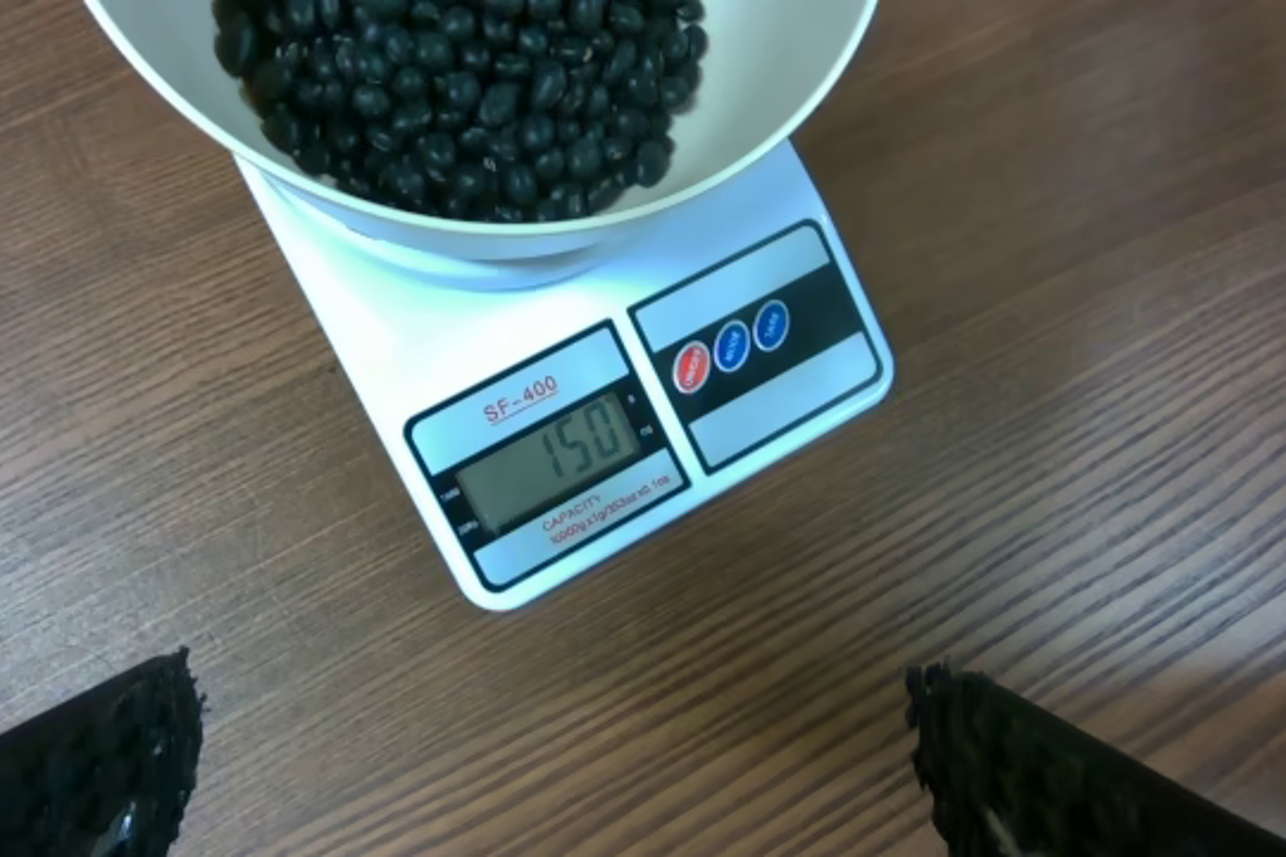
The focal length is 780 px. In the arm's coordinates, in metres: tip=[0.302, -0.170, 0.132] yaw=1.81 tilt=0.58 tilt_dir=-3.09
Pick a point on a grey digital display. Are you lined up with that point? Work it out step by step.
Grey digital display: pixel (582, 443)
Where the gripper would land: (516, 597)
Gap right in the picture ≈ 0.018 m
Gap up in the picture ≈ 0.044 m
Picture right, in the arm's axes = (cos(yaw), sin(yaw)) = (cos(1.81), sin(1.81)) = (-0.237, 0.972)
Picture up, in the arm's axes = (-sin(yaw), cos(yaw)) = (-0.972, -0.237)
Move = gap right × picture right + gap up × picture up = 0.018 × (-0.237, 0.972) + 0.044 × (-0.972, -0.237) = (-0.047, 0.007) m
Target = tip + move = (0.302, -0.170) + (-0.047, 0.007) = (0.255, -0.163) m
Distance to move = √((-0.047)² + 0.007²) = 0.048 m
Lined up (within 0.02 m)? 0.048 ≥ 0.02, so no
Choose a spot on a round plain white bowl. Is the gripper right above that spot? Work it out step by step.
Round plain white bowl: pixel (782, 39)
Where the gripper would land: (516, 597)
Gap right in the picture ≈ 0.057 m
Gap up in the picture ≈ 0.137 m
Picture right, in the arm's axes = (cos(yaw), sin(yaw)) = (cos(1.81), sin(1.81)) = (-0.237, 0.972)
Picture up, in the arm's axes = (-sin(yaw), cos(yaw)) = (-0.972, -0.237)
Move = gap right × picture right + gap up × picture up = 0.057 × (-0.237, 0.972) + 0.137 × (-0.972, -0.237) = (-0.147, 0.023) m
Target = tip + move = (0.302, -0.170) + (-0.147, 0.023) = (0.155, -0.147) m
Distance to move = √((-0.147)² + 0.023²) = 0.149 m
Lined up (within 0.02 m)? 0.149 ≥ 0.02, so no
